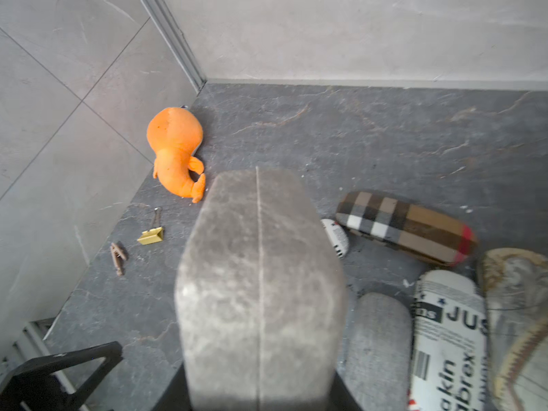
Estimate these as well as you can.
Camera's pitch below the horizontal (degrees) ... 58
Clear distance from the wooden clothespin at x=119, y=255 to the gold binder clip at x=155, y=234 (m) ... 0.04
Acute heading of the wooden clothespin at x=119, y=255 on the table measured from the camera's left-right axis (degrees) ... 55
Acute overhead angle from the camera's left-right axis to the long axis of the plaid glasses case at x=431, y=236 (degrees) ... 27
